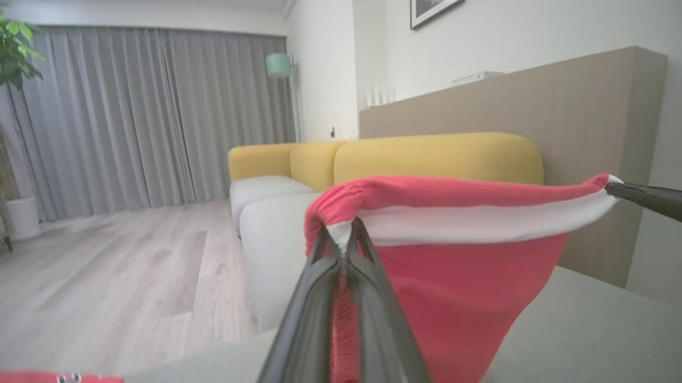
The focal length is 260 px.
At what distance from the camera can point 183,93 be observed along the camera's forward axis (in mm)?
3131

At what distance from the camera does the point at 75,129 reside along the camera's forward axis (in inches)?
109.16

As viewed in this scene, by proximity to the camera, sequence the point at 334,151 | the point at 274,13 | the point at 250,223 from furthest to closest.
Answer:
1. the point at 274,13
2. the point at 334,151
3. the point at 250,223

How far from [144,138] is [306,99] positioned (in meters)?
2.009

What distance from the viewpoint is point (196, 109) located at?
322.5 cm

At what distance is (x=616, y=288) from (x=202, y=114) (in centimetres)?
383.6

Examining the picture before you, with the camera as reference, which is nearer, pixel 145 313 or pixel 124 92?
pixel 145 313

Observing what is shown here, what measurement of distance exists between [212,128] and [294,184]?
2.016 meters

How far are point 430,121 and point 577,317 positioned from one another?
110.0 centimetres

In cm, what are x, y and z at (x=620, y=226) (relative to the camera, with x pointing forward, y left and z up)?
(78.7, -88.8, -7.3)

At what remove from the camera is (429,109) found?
4.351 ft

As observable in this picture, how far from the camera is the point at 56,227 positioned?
253.1 cm

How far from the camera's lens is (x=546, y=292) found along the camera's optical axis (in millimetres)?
488

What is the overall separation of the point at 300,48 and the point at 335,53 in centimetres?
107.4

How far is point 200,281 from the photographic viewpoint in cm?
136.4

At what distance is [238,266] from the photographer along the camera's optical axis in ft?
4.958

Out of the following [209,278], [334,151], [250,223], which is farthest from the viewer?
[334,151]

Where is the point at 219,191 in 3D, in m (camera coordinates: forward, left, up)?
(3.479, 1.645, 0.157)

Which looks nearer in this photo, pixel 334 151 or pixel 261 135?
pixel 334 151

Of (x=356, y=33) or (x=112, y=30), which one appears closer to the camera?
(x=356, y=33)

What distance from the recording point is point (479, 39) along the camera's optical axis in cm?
126.3

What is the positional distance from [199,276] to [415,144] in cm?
130.7

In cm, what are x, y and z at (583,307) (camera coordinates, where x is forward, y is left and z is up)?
(44.1, -42.8, -18.4)
